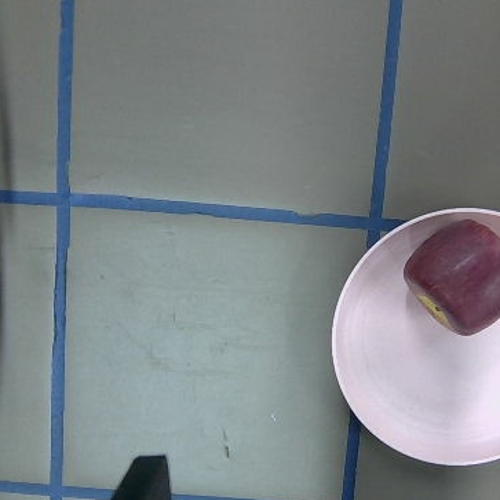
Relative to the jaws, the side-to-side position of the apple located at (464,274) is 3.2 inches to the right.
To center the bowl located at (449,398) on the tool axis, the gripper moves 3.5 inches to the right and 4.0 inches down.
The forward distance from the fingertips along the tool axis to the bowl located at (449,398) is 13.6 inches.
